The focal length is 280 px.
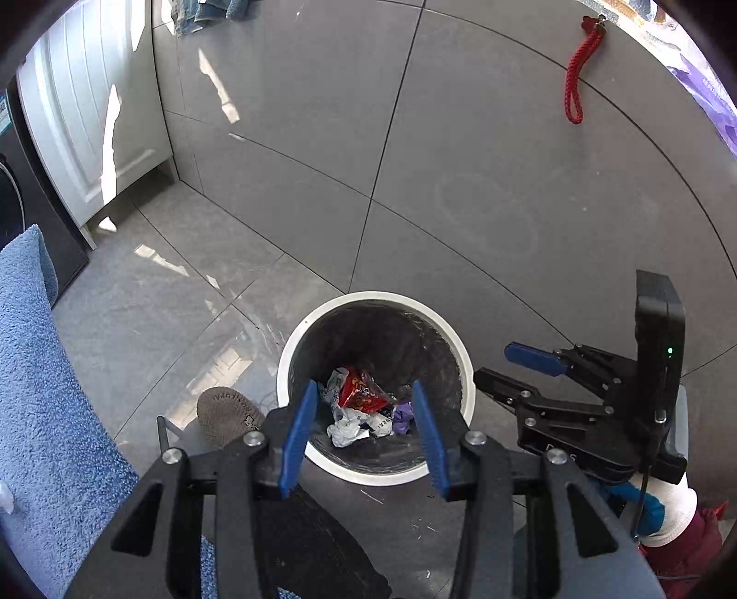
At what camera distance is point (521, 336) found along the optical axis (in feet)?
1.442

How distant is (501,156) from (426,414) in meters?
0.295

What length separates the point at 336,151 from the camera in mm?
388

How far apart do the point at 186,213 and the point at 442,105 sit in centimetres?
82.3

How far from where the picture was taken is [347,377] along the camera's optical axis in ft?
1.611

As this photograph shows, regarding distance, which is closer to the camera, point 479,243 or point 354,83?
point 354,83

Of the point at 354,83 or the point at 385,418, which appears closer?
the point at 354,83

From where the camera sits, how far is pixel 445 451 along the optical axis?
75 millimetres

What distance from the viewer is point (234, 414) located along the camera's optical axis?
46.2 cm

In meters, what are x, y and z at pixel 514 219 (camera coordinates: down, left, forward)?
(-0.114, -0.187, 0.306)

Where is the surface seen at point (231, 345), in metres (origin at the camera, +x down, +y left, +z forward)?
(0.078, 0.303, 0.589)

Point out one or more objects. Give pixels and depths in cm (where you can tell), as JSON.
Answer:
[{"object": "white-rimmed trash bin", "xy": [295, 349], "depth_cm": 33.1}, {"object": "crumpled white tissue", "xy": [343, 431], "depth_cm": 45.2}, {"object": "slipper", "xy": [226, 409], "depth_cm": 46.3}, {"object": "purple wrapper", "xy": [402, 414], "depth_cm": 45.8}, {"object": "red cord", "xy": [571, 81]}, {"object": "blue towel", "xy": [41, 392]}]

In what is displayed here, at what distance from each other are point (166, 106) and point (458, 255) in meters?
0.906

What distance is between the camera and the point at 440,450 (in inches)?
3.00

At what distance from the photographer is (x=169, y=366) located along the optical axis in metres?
0.531

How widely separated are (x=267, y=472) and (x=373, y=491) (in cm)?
54.2

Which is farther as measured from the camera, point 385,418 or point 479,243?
point 385,418

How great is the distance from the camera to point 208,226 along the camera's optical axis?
0.728 metres
